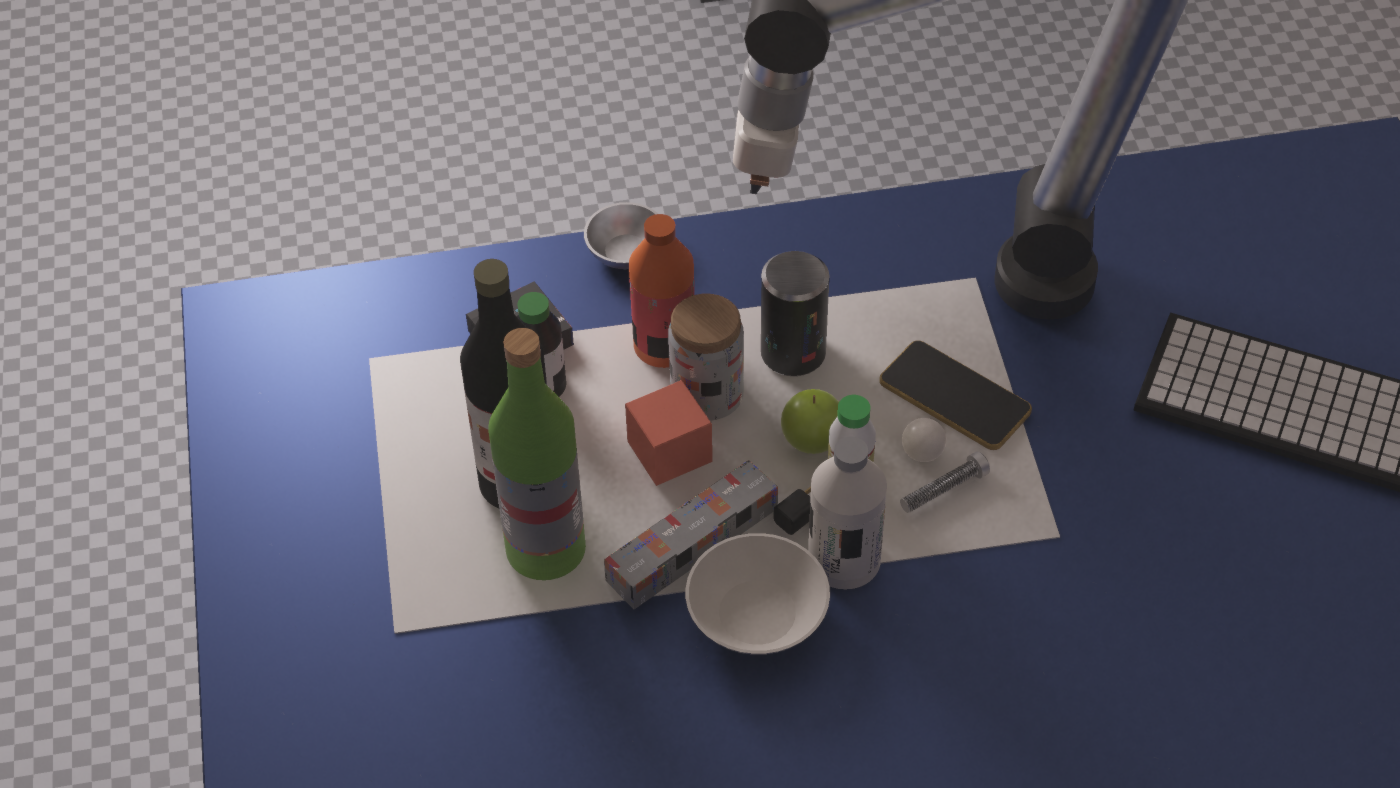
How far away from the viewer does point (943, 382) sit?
222.2 cm

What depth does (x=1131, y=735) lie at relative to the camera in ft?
6.490

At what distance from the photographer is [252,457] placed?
2.188 meters

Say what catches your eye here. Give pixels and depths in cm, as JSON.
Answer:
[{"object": "jar", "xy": [708, 352], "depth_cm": 212.2}, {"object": "bowl", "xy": [616, 232], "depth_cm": 236.2}]

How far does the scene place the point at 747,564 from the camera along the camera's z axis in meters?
2.080

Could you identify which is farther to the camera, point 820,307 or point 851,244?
point 851,244

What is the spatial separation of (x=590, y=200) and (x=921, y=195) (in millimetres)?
1045

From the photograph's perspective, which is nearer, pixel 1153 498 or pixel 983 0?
pixel 1153 498

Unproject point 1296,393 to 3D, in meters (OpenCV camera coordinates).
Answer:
(0.588, 0.000, 2.198)

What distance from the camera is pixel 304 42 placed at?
3.591 metres

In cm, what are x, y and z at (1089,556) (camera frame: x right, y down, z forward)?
(36.7, 15.3, 210.0)

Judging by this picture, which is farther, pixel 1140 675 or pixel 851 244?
pixel 851 244

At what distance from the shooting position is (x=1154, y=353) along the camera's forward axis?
7.347ft

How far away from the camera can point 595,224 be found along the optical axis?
234.8cm

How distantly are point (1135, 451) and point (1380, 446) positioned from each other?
0.234 m

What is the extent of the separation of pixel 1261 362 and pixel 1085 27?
4.825ft

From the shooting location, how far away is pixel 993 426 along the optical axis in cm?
218.6

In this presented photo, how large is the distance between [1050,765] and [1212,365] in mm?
485
